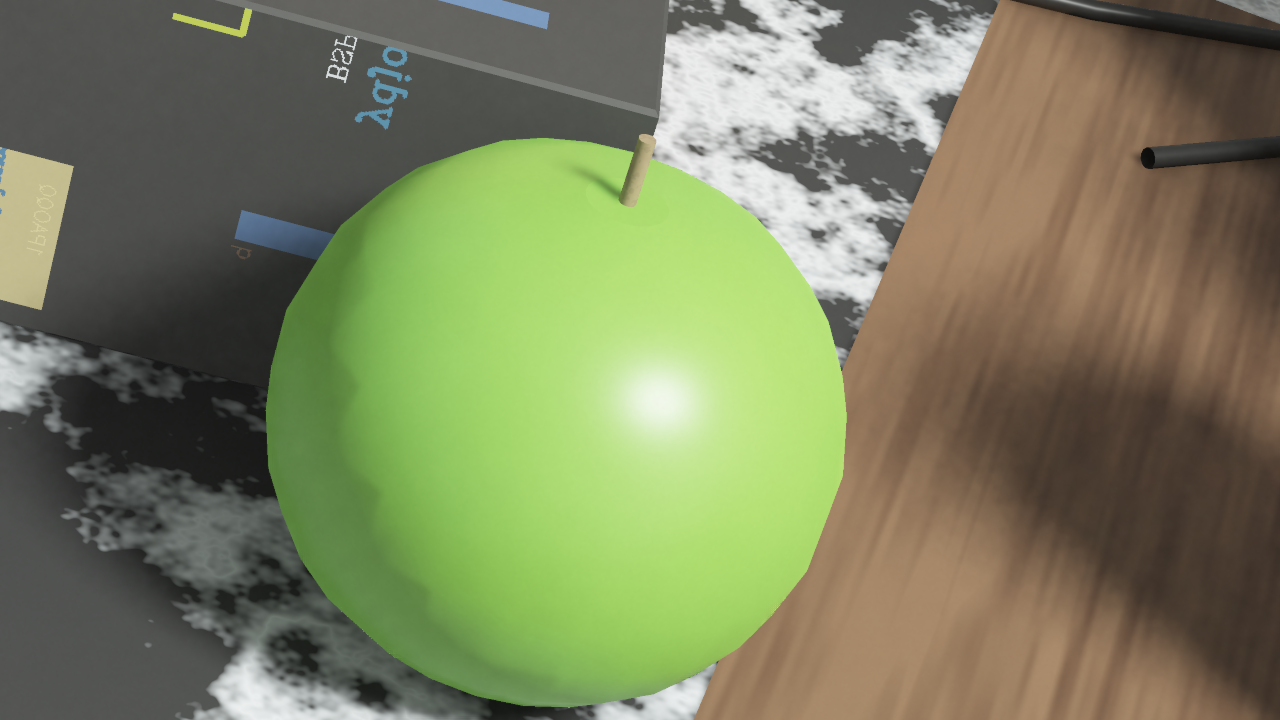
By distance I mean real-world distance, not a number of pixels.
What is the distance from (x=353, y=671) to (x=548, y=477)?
6.0cm

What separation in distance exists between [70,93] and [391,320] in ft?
0.276

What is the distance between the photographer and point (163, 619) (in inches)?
20.47

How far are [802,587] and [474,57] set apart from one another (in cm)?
9.7

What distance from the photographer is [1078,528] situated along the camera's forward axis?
23.70 inches

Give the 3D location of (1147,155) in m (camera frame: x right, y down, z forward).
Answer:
(0.098, -0.040, 0.713)

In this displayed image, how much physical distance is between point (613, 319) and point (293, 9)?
85 millimetres

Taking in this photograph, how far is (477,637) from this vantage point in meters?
0.491

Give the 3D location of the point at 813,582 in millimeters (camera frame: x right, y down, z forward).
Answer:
(27, 34, 569)

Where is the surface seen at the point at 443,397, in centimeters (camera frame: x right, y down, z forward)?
(-2.6, 0.5, 48.1)

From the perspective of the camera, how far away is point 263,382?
57.1 cm

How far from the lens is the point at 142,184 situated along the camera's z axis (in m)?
0.552

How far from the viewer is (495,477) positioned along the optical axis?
18.86 inches

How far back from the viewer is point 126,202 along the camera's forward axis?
1.818 ft

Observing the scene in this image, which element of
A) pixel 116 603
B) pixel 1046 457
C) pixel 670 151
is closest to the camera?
pixel 116 603

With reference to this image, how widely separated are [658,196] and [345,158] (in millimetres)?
66

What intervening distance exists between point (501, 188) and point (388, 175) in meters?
0.056

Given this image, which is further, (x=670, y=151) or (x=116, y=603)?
(x=670, y=151)

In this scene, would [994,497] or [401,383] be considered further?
[994,497]

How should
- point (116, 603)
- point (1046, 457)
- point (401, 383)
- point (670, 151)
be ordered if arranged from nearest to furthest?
1. point (401, 383)
2. point (116, 603)
3. point (1046, 457)
4. point (670, 151)

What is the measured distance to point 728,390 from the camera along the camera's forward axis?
48.6cm

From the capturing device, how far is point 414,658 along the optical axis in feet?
1.649

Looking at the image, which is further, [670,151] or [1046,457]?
[670,151]
